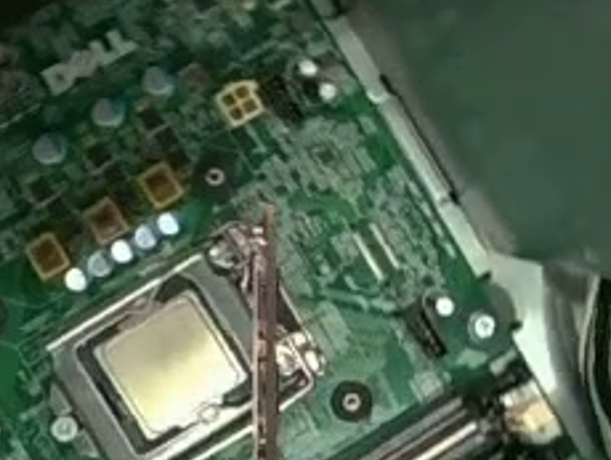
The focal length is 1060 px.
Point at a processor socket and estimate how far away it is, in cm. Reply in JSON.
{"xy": [152, 373], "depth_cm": 29.3}
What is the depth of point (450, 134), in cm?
28.7
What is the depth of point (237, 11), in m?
0.30
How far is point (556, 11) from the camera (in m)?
0.19
